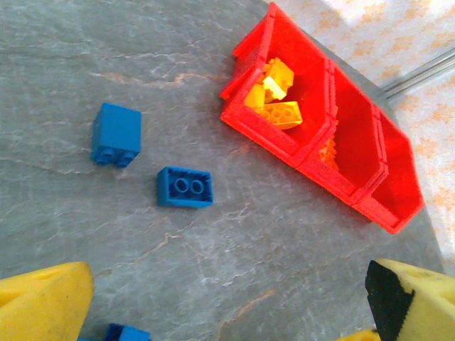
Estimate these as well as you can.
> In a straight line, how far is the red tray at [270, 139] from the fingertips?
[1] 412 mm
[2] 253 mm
[2] 253 mm
